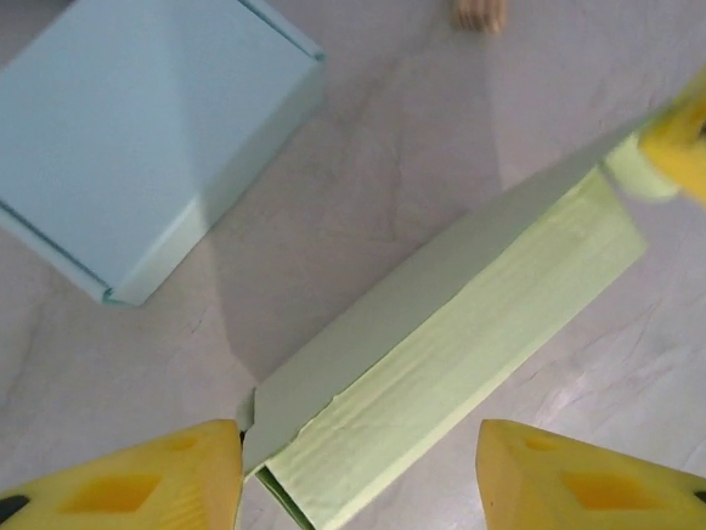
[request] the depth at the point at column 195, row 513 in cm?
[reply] 6.8
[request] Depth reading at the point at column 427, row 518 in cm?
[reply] 24.2
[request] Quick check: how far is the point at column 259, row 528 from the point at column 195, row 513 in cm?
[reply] 19.1
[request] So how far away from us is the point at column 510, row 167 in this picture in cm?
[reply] 27.5
